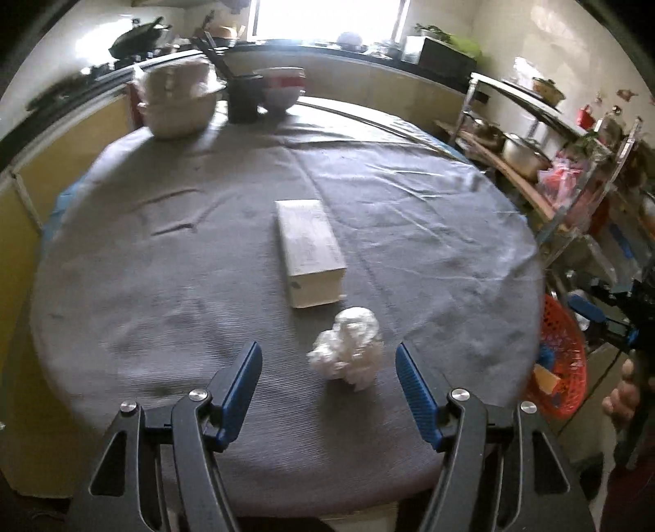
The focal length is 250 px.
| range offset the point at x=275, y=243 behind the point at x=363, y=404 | 75 millimeters |
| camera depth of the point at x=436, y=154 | 471 millimeters |
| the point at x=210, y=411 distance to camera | 68 millimeters |
